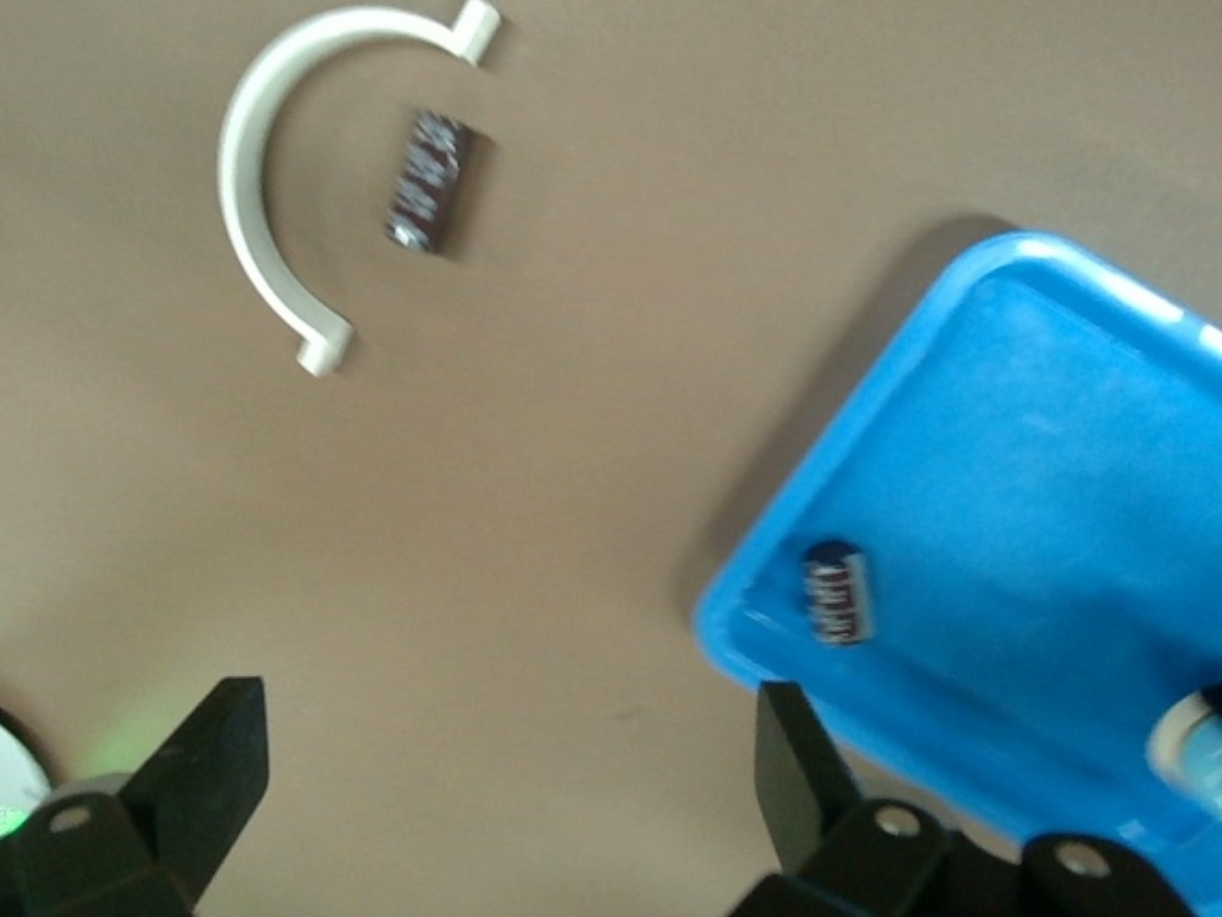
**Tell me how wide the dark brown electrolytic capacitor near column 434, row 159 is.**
2.7 centimeters

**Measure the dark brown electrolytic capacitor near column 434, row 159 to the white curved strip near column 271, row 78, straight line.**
9.1 centimeters

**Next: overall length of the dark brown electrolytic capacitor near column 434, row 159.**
6.2 centimeters

